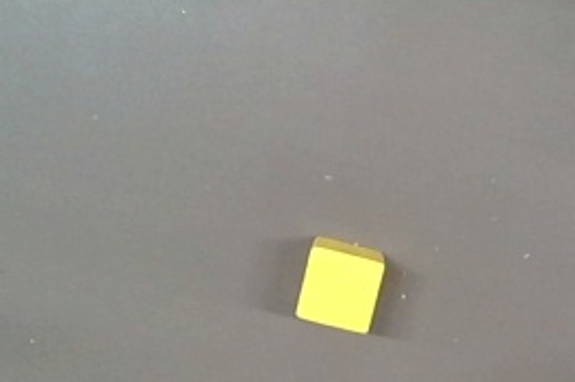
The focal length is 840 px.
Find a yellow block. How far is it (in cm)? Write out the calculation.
Location: (343, 274)
Opposite edges: (331, 326), (351, 244)
Size in pixels = sqrt((351 - 331)**2 + (326 - 244)**2) = 84 px
Physical size ~ 5.6 cm
Depth = focal length * physical size / size in pixels = 840 * 5.6 / 84 = 56.0 cm
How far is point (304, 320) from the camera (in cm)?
61.1
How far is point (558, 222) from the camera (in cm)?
60.1
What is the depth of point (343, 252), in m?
0.558
